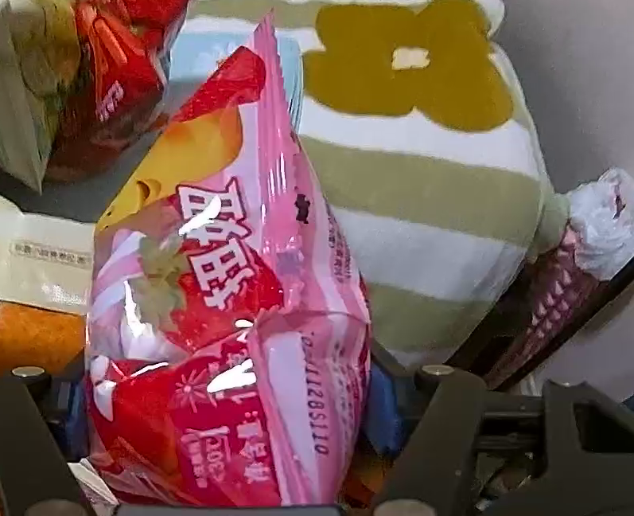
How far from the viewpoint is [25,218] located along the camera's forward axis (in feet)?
0.634

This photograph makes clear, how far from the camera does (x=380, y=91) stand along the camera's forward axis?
2.022 feet

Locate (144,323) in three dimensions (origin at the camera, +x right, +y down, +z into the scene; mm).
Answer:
(-31, 12, 105)

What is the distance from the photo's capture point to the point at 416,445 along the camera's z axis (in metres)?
0.077

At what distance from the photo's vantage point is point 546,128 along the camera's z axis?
0.854m

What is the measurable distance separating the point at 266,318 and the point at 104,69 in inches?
6.96

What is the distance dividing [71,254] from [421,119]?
47.1 centimetres

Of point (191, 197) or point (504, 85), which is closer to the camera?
point (191, 197)

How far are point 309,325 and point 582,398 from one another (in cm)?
5.0

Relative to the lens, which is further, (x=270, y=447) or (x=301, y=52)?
(x=301, y=52)

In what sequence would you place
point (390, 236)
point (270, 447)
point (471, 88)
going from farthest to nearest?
point (471, 88) → point (390, 236) → point (270, 447)

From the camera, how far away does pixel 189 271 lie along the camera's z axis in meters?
0.108

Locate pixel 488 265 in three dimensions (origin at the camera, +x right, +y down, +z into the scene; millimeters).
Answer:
(173, 9, 581)

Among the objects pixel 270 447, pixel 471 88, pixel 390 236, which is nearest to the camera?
pixel 270 447

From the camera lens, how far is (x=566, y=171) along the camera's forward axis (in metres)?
0.810

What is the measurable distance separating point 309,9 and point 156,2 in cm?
46.8

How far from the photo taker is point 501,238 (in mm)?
574

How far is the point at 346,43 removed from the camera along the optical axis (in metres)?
0.662

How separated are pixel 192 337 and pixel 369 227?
448mm

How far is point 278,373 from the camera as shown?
0.337ft

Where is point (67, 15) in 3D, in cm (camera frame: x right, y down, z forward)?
(-10.0, -9.9, 21.2)

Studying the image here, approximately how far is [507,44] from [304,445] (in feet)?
3.207

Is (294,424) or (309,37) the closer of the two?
(294,424)
